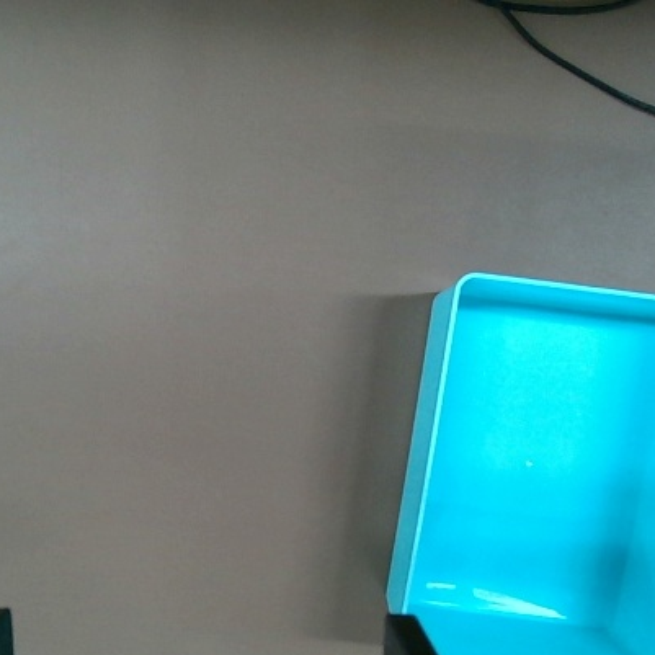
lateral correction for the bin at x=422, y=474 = Right.
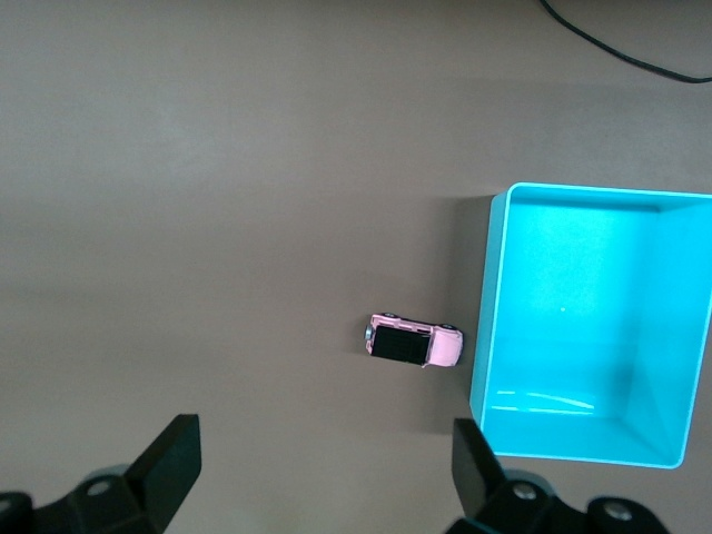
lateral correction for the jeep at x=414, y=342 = Right.
